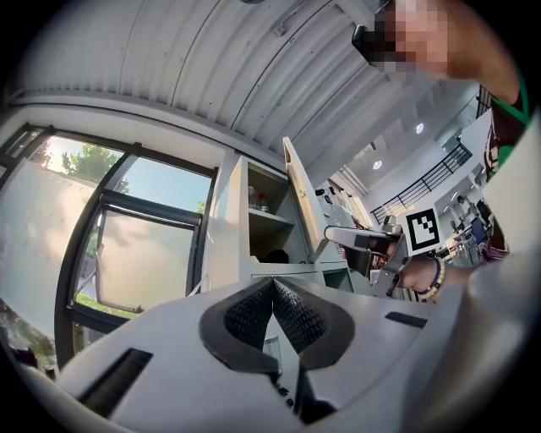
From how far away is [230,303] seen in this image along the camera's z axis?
0.066 metres

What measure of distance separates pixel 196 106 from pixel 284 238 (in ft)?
5.190

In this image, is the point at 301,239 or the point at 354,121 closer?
the point at 301,239

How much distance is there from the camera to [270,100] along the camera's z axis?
1085mm

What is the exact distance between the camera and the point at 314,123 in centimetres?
133.8

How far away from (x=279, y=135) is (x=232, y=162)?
0.723 meters

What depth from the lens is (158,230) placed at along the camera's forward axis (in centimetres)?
81.7

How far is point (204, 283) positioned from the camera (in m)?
0.644

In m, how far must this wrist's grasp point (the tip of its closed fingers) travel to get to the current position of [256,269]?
0.214

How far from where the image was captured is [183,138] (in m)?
1.006

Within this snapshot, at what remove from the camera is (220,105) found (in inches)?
41.43

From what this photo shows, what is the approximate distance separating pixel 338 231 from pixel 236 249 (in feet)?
0.789

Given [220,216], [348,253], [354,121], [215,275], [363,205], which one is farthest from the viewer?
[363,205]

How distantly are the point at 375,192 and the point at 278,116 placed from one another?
6806 mm

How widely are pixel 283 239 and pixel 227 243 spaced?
12.09 inches

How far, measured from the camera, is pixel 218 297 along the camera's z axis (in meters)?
0.073

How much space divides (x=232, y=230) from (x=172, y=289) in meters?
0.822

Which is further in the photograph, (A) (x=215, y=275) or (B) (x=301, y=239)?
(B) (x=301, y=239)

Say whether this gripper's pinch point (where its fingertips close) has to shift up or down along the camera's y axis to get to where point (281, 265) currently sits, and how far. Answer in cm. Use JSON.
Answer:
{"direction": "down", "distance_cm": 9.3}

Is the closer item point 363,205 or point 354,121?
point 354,121

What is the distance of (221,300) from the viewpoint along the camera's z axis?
0.068 meters

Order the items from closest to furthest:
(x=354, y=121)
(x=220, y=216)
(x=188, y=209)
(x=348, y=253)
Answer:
(x=348, y=253), (x=220, y=216), (x=188, y=209), (x=354, y=121)

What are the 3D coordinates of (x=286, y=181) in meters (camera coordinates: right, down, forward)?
(0.083, -0.178, 0.654)

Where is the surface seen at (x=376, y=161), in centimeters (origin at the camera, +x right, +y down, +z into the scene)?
(476.5, -239.4, 450.2)

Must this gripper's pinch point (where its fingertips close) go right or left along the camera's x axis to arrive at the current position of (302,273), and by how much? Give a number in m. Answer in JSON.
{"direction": "right", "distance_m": 0.093}

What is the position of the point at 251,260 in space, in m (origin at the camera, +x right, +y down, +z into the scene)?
(-0.047, 0.115, 0.308)

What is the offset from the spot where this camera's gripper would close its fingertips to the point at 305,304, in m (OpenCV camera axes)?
(0.014, 0.001, -0.042)
